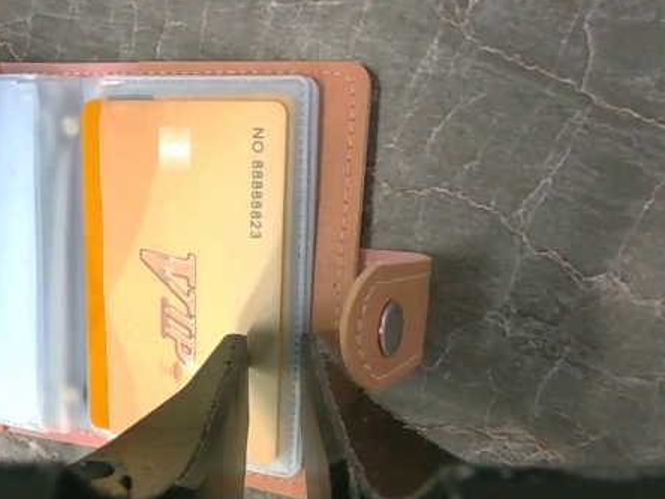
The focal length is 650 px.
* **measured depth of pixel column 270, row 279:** 15 centimetres
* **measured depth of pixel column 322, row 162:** 15 centimetres
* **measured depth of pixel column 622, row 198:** 13 centimetres
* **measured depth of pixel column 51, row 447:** 18 centimetres
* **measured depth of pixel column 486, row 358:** 14 centimetres
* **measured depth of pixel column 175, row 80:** 16 centimetres
